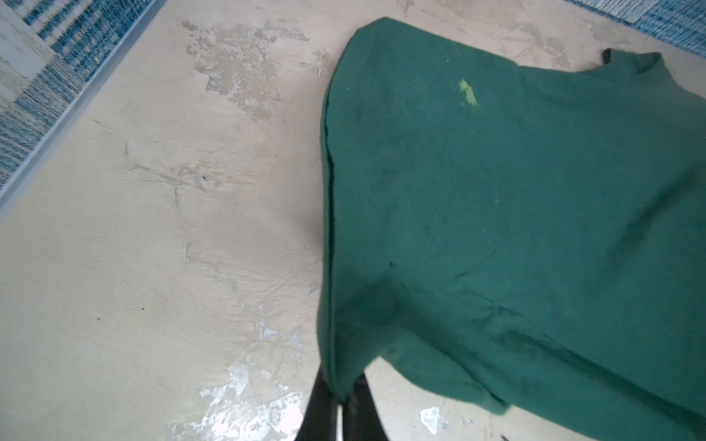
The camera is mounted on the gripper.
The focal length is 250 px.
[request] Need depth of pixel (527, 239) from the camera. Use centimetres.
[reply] 23.8 centimetres
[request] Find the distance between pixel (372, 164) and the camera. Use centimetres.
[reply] 23.8 centimetres
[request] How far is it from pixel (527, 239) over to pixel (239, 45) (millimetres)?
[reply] 352 millimetres
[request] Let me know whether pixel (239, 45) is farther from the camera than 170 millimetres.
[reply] yep
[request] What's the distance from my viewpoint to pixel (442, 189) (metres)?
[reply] 0.240 metres
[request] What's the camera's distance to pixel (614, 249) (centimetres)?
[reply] 24.6 centimetres
